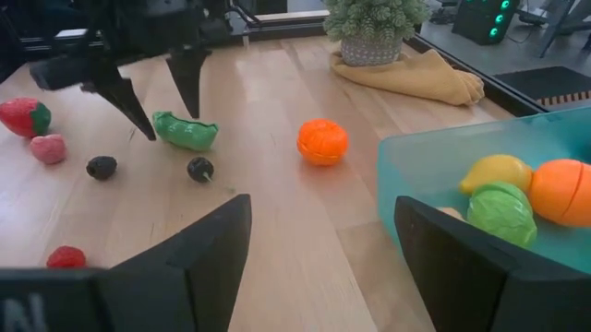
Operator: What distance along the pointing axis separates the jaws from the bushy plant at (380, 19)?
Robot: For the fingertips to be even with the bushy plant at (380, 19), the arm must advance 0.342m.
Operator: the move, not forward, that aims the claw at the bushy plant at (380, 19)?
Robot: To center the bushy plant at (380, 19) on the tool axis, the gripper moves 0.103m right and 0.095m up.
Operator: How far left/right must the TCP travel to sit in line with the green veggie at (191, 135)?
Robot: The TCP must translate sideways to align with the green veggie at (191, 135), by 0.122m left.
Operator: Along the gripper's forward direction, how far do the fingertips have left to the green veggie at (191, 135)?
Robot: Looking down the gripper's axis, the fingertips are behind the green veggie at (191, 135) by 0.214m.
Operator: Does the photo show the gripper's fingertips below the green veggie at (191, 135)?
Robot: Yes.
